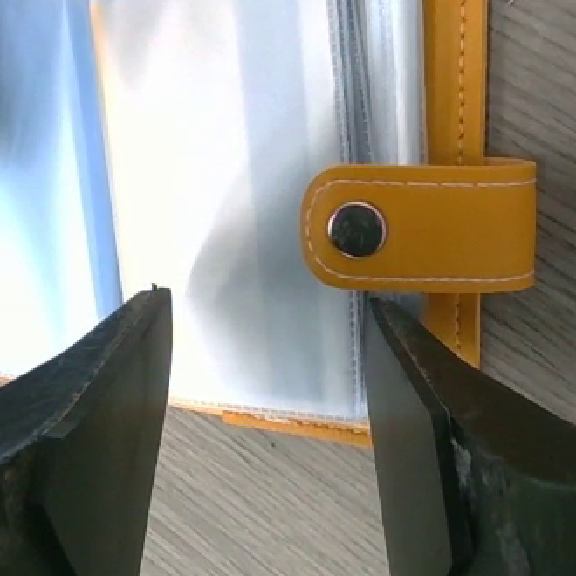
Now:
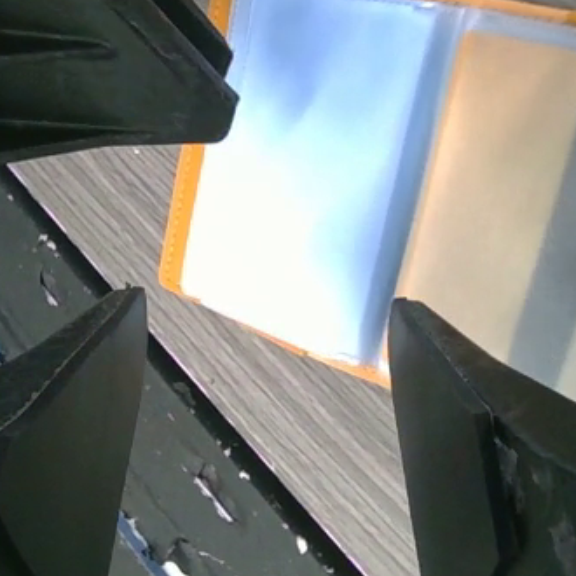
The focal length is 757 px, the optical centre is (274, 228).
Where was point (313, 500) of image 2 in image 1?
hidden
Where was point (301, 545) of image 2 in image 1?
hidden
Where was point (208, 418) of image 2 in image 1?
out of view
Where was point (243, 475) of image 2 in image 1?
hidden
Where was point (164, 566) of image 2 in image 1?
out of view
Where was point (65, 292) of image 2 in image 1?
out of view
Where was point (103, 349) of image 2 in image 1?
on the gripper
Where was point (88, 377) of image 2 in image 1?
on the gripper
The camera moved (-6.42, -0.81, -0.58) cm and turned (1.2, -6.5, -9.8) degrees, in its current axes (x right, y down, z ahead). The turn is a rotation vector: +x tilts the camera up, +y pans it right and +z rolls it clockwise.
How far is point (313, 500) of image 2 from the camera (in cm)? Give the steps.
In image 1: hidden, so can't triangulate
Estimated depth ≈ 22.7 cm
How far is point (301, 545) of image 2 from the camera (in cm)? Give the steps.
In image 1: hidden, so can't triangulate
Estimated depth ≈ 23.2 cm
